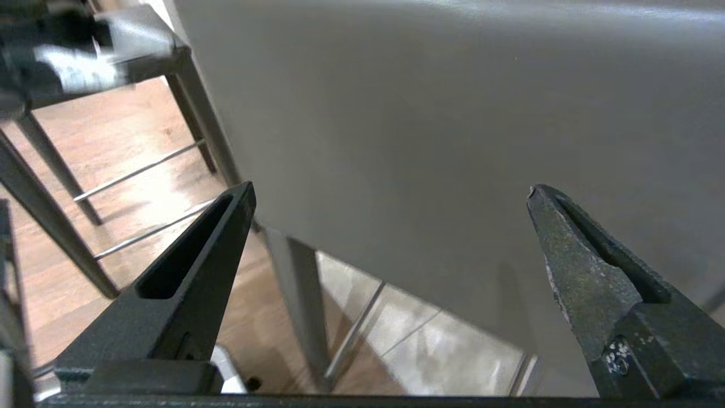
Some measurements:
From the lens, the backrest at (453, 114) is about 18.7 cm away.
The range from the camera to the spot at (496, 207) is 21.0 cm.
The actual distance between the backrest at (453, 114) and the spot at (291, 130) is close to 13.0 cm.
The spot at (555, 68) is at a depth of 14.7 cm.
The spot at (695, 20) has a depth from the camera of 11.7 cm.
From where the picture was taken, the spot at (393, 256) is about 30.1 cm away.
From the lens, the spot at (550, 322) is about 24.7 cm away.
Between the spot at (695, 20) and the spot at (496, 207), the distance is 11.6 cm.
